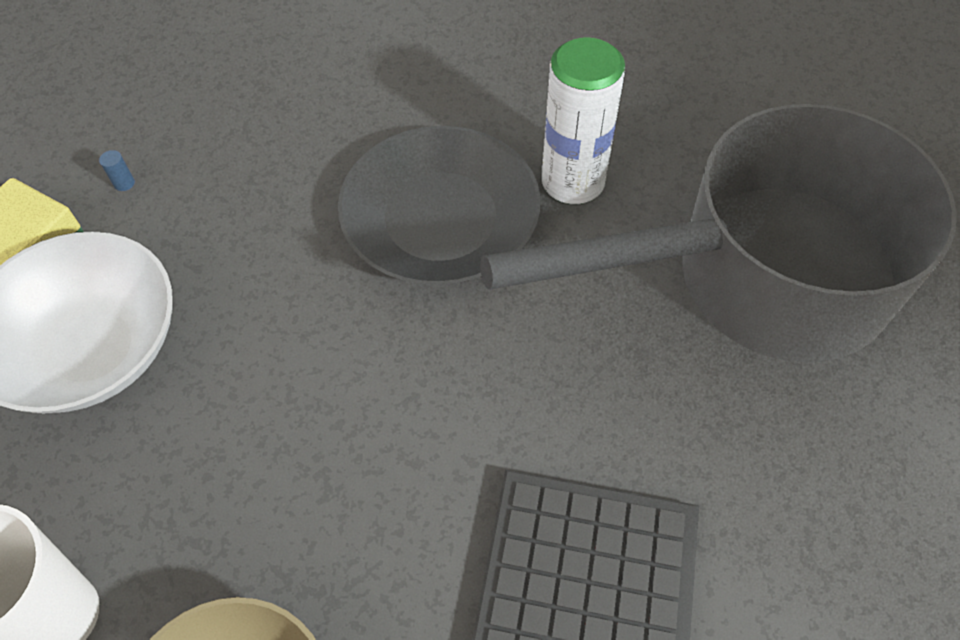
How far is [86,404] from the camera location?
57.1 centimetres

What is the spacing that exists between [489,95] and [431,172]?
0.107 metres

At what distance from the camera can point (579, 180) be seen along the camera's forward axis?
2.218 feet

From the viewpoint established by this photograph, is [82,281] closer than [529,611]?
No

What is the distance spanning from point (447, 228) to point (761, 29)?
0.381 m

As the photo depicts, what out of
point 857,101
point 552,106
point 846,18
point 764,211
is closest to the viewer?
point 552,106

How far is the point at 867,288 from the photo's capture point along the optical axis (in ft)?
2.150

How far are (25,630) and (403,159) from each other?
0.438 metres

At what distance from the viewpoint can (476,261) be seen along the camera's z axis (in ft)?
2.178

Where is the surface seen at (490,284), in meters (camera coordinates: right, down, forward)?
(0.007, -0.022, 0.530)

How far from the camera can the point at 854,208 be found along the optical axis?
0.686m

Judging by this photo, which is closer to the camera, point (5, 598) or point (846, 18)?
point (5, 598)

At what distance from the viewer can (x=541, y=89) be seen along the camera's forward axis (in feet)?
2.549

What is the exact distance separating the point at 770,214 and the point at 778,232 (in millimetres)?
19

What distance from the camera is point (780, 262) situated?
66.9 cm

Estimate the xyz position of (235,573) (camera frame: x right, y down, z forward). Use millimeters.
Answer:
(-159, 165, 552)

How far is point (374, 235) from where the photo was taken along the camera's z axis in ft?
2.232

